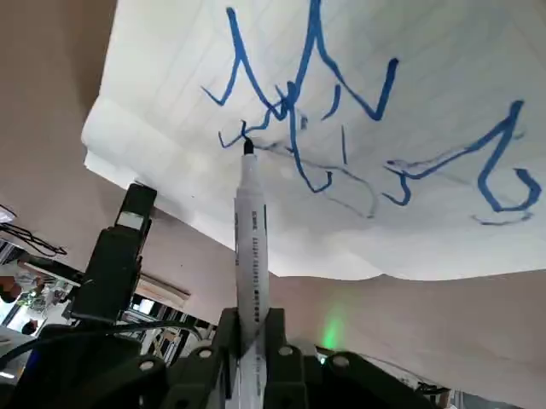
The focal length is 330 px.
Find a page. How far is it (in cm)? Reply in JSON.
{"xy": [391, 114], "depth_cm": 11.5}
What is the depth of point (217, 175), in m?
0.196
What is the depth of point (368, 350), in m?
0.613
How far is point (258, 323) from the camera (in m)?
0.141
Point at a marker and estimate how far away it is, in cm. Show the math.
Pixel: (251, 229)
Endpoints: (236, 273), (268, 273)
Span in pixels = 268 − 236 = 32 px
True span ≈ 1.4 cm
Depth = focal length × true span ÷ span in pixels = 330 × 1.4 ÷ 32 = 14.4 cm
